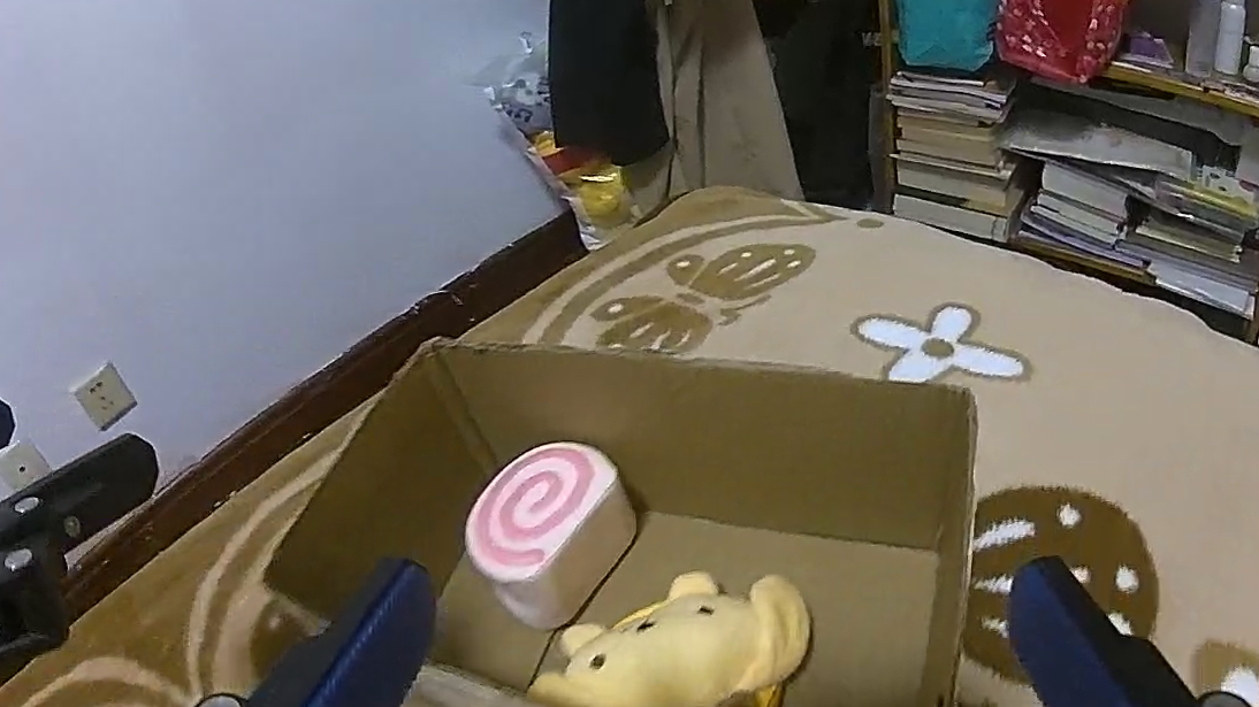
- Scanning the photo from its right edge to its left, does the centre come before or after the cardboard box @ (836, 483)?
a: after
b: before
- a: after
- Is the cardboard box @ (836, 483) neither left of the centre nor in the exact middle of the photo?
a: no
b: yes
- b: yes
